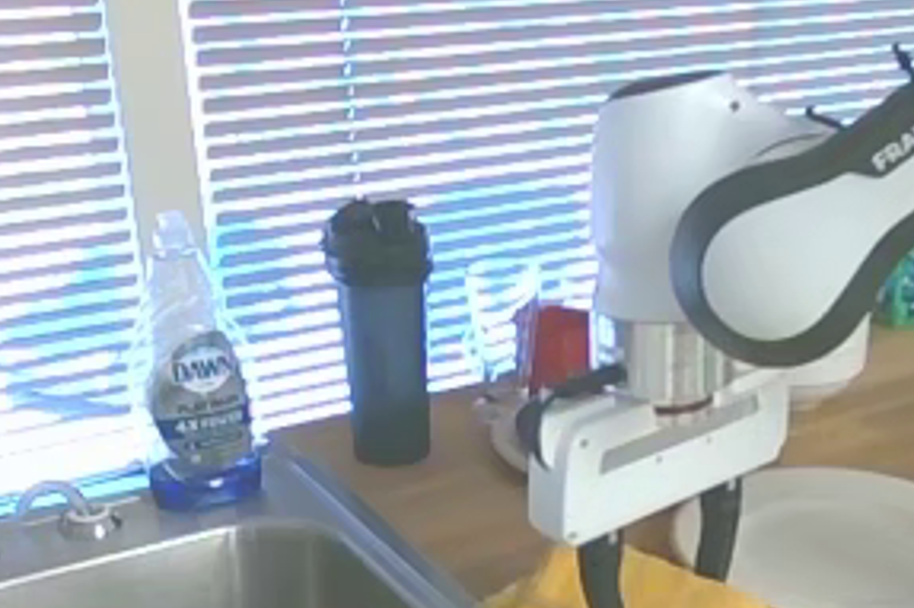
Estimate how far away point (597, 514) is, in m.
0.750
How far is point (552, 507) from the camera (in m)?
0.739
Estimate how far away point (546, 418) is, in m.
0.722
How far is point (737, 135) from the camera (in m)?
0.684
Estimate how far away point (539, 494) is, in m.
0.746
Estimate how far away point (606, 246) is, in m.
0.721
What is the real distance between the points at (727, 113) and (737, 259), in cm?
12.7
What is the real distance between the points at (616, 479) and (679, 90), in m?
0.222
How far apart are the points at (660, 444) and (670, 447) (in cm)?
0.7
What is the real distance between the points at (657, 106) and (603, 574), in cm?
28.2
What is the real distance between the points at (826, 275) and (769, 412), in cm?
24.2
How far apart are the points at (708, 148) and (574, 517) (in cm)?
22.0
